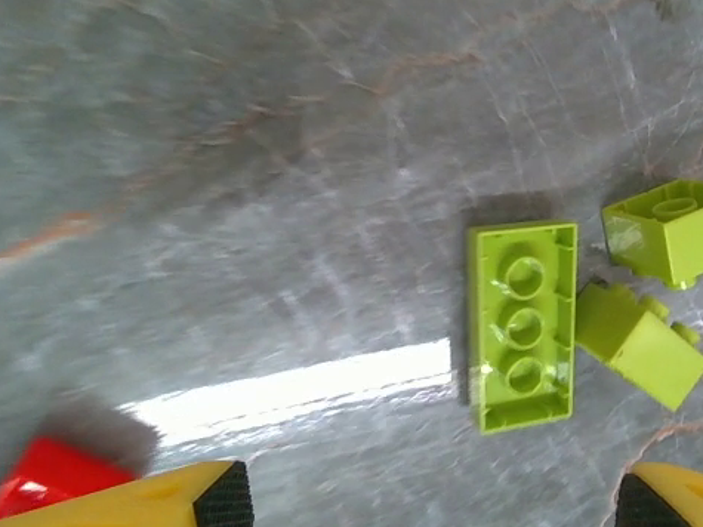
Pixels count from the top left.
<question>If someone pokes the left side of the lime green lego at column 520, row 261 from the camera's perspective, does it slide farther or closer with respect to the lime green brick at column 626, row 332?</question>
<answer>closer</answer>
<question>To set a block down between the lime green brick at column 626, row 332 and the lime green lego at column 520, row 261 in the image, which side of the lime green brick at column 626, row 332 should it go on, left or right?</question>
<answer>left</answer>
